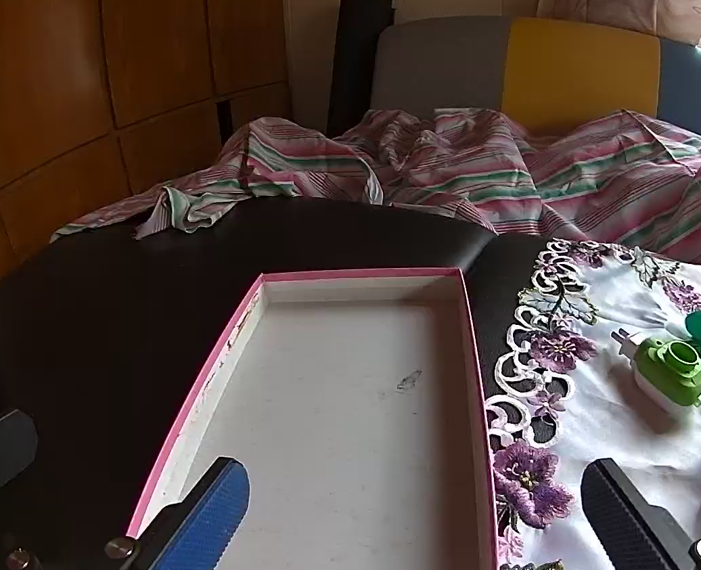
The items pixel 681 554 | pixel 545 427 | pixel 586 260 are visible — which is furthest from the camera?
pixel 586 260

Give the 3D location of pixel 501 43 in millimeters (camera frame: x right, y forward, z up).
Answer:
(348, 875, 625)

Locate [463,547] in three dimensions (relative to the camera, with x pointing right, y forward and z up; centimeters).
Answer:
(5.5, 17.7, -13.4)

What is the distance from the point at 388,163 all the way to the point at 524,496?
0.723m

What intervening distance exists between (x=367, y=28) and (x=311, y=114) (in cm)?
48.0

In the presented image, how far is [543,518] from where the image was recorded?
7.25 inches

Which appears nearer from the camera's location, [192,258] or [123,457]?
[123,457]

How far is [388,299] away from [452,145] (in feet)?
1.780

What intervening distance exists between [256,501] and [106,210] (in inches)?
34.21

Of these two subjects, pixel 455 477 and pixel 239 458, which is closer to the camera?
pixel 455 477

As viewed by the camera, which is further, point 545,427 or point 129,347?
point 129,347

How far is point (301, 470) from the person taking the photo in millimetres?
235

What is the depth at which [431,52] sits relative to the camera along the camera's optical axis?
981mm

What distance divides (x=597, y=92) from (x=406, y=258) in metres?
0.724

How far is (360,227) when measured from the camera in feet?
1.819

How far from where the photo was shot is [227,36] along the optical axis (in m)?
1.178

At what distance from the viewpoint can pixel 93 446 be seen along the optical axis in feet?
0.898

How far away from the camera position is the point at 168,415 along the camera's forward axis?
296 millimetres

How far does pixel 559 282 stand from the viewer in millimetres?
385

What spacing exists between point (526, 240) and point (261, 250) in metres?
0.332

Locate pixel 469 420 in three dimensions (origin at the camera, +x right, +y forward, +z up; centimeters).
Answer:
(7.6, 25.0, -8.7)

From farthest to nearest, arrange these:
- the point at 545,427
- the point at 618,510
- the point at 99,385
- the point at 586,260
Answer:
1. the point at 586,260
2. the point at 99,385
3. the point at 545,427
4. the point at 618,510

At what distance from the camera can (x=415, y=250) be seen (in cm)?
48.4
